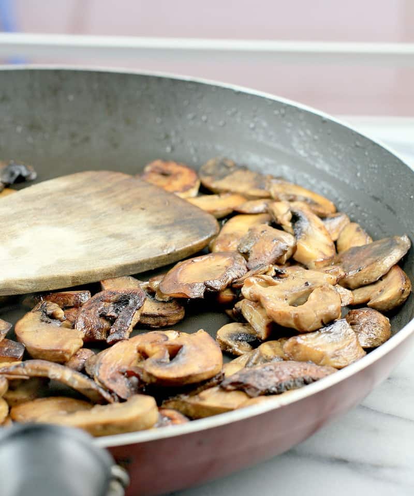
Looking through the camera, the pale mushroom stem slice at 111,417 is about 28.4 centimeters away.
